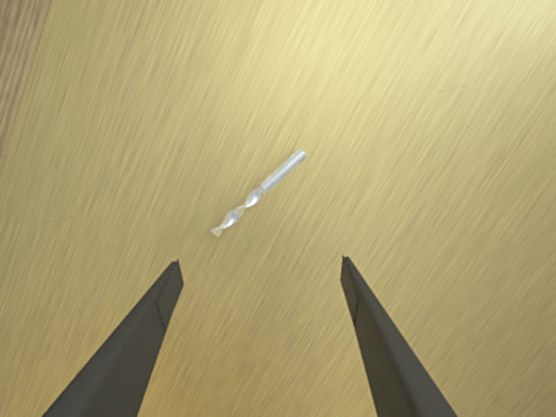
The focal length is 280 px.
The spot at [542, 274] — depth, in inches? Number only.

9.3

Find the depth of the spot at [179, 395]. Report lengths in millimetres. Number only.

240

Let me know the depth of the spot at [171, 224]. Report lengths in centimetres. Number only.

20.4

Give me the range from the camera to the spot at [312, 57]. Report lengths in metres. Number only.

0.184

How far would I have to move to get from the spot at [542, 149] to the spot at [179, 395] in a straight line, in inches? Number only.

13.7

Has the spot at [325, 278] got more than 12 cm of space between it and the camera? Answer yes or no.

yes

